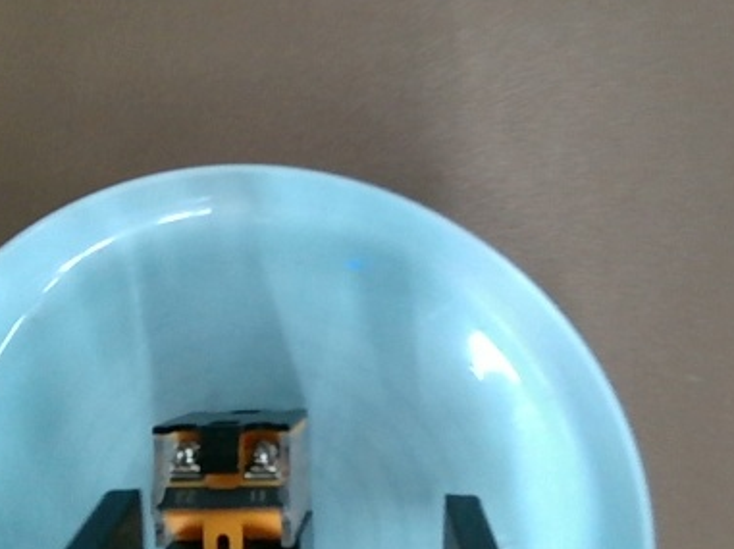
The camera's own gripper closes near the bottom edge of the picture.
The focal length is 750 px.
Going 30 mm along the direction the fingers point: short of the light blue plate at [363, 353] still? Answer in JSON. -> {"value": false}
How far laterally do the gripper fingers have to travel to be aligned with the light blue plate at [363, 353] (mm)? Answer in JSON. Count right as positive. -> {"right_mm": 15}
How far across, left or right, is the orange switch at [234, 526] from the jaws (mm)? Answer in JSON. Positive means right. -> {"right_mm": -12}
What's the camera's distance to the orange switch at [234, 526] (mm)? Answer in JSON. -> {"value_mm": 151}
